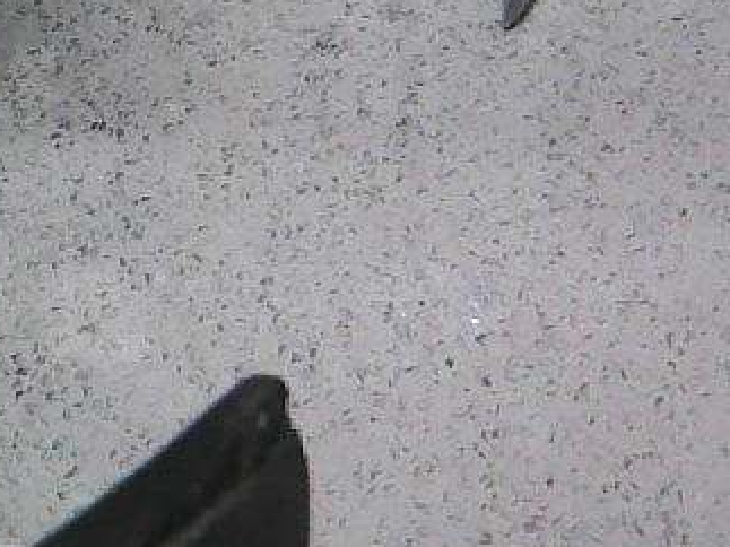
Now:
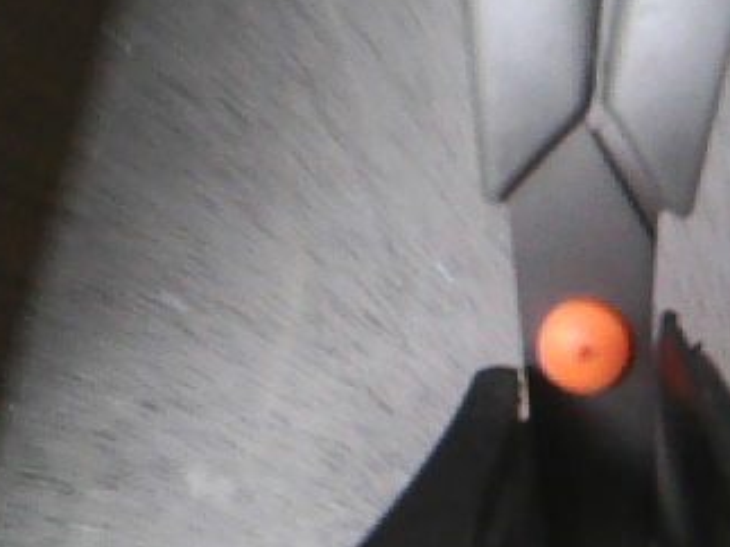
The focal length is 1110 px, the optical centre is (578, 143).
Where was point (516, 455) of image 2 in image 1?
on the gripper
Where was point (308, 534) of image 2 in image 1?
out of view
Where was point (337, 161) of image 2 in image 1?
out of view
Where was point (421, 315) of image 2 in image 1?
out of view
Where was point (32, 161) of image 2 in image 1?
out of view
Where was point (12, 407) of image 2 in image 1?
out of view
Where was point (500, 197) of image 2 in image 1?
moved
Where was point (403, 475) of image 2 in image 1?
out of view
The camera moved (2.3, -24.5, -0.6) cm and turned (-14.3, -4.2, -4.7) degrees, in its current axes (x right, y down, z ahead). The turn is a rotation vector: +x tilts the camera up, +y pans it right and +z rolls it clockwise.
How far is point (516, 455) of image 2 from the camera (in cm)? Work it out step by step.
Match in image 1: it moves with the camera, so can't triangulate
Depth ≈ 9.3 cm
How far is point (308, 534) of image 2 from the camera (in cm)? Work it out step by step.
Match in image 1: out of view, so can't triangulate
Depth ≈ 32.0 cm
